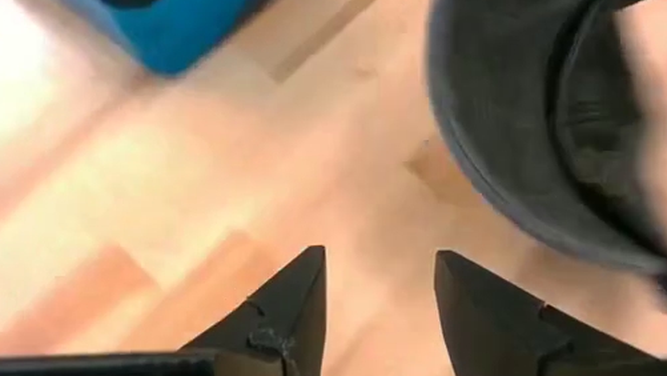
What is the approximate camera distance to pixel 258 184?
244 mm

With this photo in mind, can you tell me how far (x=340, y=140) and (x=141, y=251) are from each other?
12.4 centimetres

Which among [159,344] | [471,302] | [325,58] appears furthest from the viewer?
[325,58]

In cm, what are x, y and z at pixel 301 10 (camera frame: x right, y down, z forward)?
(-2.0, -11.5, 28.1)

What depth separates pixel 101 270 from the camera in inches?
8.89

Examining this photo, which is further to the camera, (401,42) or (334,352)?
(401,42)

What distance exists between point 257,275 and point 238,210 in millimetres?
37

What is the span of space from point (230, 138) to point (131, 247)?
3.14 inches

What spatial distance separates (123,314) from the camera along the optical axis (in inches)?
8.67

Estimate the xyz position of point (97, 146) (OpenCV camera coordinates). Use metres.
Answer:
(-0.132, -0.024, 0.246)

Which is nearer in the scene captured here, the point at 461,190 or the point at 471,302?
the point at 471,302

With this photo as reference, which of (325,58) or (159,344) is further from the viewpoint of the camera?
(325,58)

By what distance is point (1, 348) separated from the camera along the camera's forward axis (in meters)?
0.213

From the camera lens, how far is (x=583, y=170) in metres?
0.204

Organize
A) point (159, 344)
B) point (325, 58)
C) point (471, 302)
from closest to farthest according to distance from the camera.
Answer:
point (471, 302) → point (159, 344) → point (325, 58)

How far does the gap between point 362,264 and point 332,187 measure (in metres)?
0.047

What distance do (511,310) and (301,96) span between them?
21.0 centimetres

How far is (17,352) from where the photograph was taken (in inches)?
8.36

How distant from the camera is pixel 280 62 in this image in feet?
0.880

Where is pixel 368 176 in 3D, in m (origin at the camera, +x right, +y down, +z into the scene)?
(0.020, -0.007, 0.249)

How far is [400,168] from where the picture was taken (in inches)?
9.90

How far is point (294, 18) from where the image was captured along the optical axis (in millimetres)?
278

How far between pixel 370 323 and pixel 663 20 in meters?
0.297
